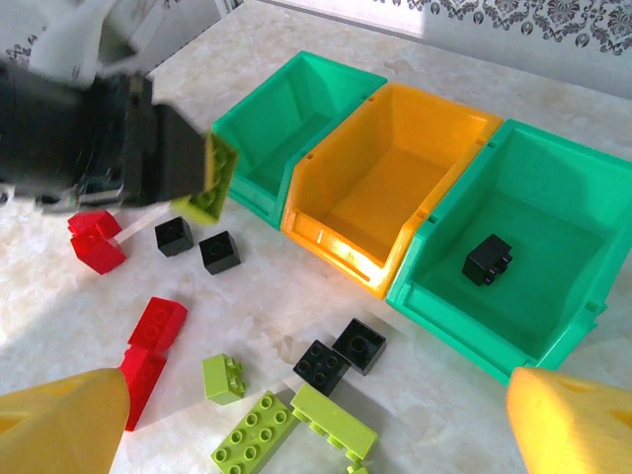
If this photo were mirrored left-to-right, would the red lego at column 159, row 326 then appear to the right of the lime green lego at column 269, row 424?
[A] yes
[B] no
[A]
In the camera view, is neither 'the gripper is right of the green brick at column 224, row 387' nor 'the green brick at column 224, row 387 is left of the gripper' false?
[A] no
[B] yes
[B]
